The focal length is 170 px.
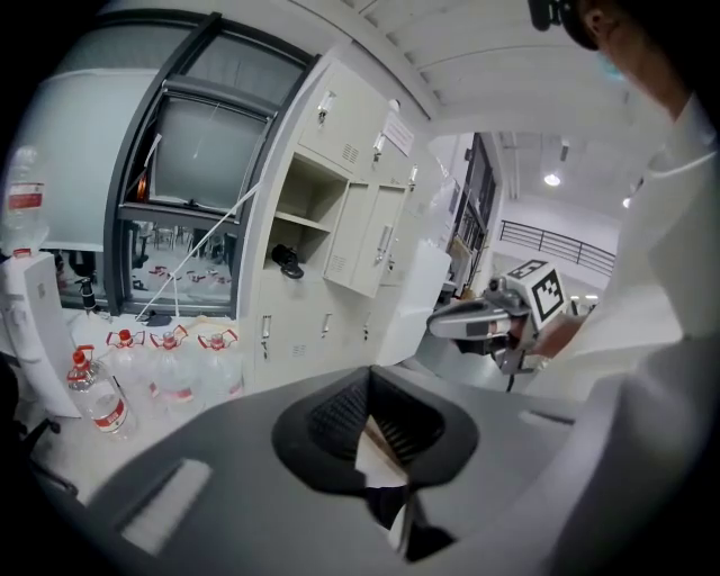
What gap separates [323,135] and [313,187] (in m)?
0.45

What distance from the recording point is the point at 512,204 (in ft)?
13.65

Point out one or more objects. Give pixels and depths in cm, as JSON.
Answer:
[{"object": "umbrella", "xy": [286, 260], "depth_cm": 63.2}]

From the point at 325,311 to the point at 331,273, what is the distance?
19.0cm

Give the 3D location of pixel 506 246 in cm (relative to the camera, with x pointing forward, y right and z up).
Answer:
(428.3, 451.7, 123.5)

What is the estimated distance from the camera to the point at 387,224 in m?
0.58

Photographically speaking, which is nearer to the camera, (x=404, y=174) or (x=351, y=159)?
(x=351, y=159)

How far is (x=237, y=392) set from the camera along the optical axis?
74.1 centimetres

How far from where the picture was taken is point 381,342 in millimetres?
1232

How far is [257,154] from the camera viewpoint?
33.93 inches

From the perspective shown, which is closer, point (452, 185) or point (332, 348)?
point (332, 348)

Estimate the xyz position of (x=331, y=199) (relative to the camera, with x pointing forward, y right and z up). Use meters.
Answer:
(0.751, -0.146, 0.415)

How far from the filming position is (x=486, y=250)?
4.50 meters

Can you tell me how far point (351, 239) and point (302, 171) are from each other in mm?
411

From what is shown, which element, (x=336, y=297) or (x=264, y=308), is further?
(x=336, y=297)

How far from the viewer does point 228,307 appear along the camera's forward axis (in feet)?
3.57

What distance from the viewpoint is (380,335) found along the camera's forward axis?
3.883 feet

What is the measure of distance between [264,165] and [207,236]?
1.932 ft
